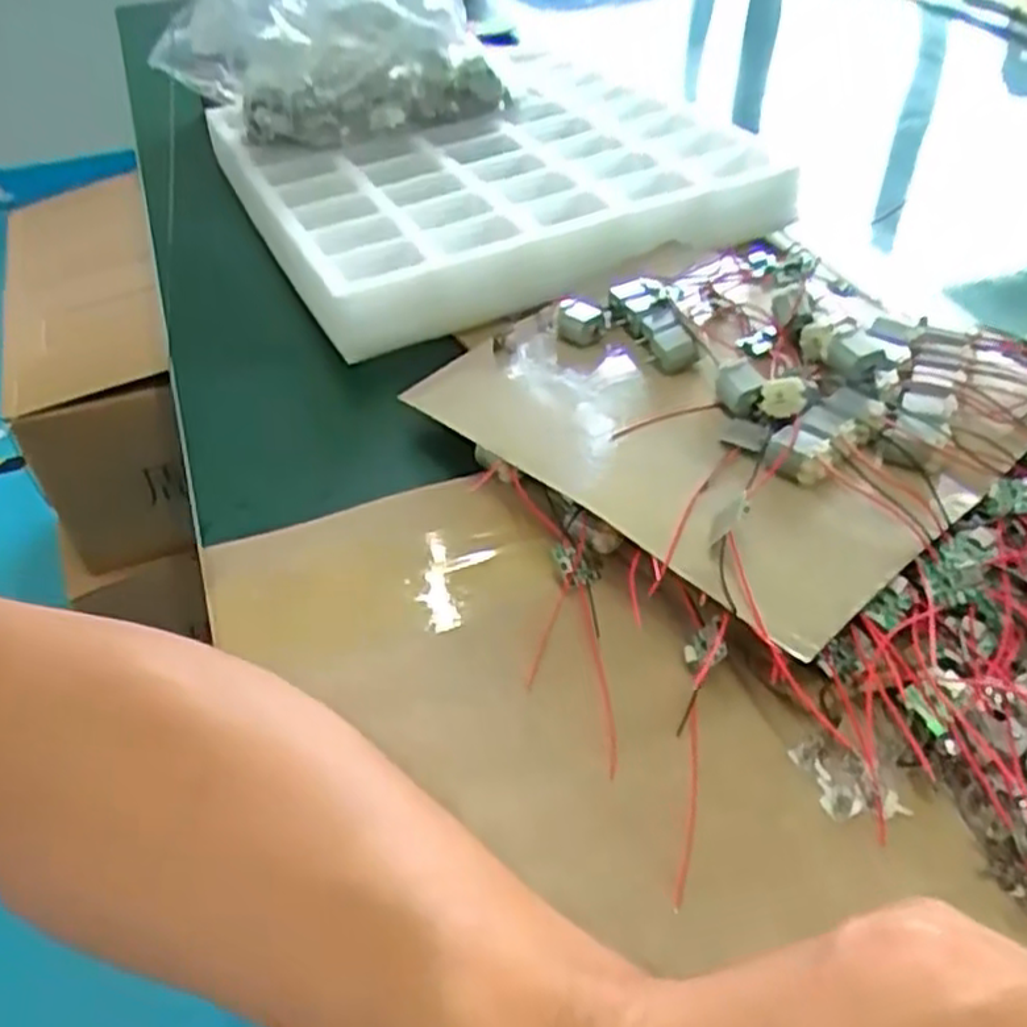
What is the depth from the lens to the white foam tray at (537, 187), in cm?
57.5
